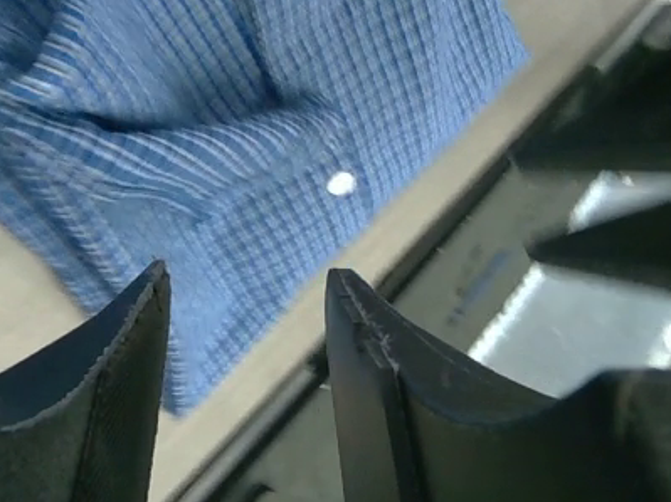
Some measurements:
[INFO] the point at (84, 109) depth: 177 mm.
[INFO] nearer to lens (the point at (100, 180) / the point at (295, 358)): The point at (100, 180).
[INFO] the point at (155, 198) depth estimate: 230 mm.
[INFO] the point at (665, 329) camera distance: 961 mm.
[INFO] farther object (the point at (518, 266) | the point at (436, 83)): The point at (518, 266).
